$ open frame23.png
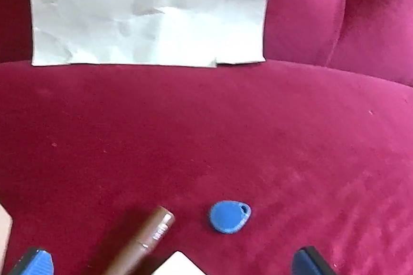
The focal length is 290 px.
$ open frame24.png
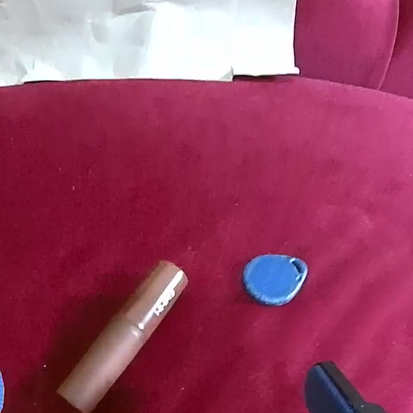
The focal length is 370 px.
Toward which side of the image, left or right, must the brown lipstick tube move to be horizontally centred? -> right
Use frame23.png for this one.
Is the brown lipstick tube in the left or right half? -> left
